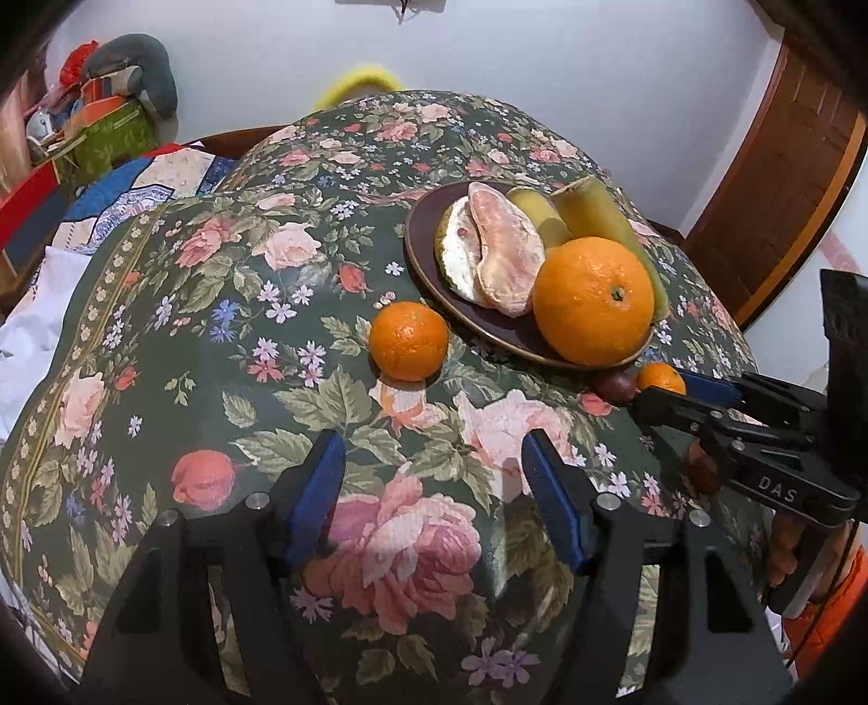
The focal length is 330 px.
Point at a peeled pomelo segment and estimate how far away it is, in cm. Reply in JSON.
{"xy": [514, 253], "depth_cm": 19.2}
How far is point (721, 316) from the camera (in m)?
0.292
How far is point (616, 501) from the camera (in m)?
0.071
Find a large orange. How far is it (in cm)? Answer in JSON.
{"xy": [592, 289], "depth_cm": 13.7}
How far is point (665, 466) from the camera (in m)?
0.146
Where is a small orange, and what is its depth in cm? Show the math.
Position in the image: (408, 341)
Opposite edges: (369, 335), (447, 348)
Span in the image = √((447 - 369)² + (348 - 335)²) = 79 px
Actual span ≈ 3.5 cm
Distance from the camera = focal length × actual span / span in the image = 330 × 3.5 / 79 = 14.6 cm
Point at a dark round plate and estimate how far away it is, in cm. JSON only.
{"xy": [519, 334], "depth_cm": 18.5}
